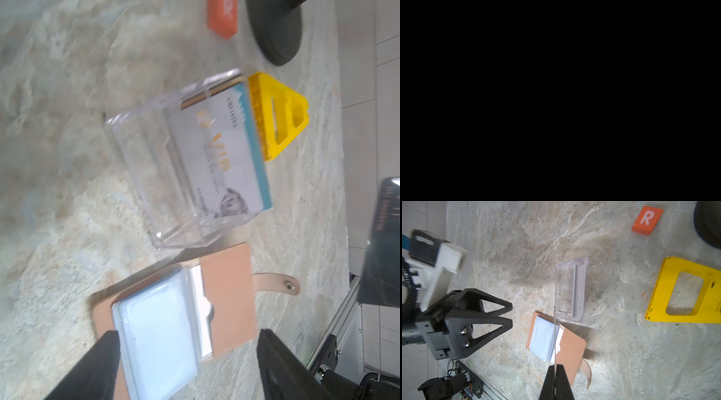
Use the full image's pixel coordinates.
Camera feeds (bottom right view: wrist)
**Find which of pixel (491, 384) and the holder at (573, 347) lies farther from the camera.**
Pixel (491, 384)

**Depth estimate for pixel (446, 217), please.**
50.1 cm

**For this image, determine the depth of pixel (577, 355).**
23.5 cm

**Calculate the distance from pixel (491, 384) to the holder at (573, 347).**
39.7 cm

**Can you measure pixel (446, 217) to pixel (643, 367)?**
86.6 cm

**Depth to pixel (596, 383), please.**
24.8 cm

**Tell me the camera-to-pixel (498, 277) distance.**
37.0 cm

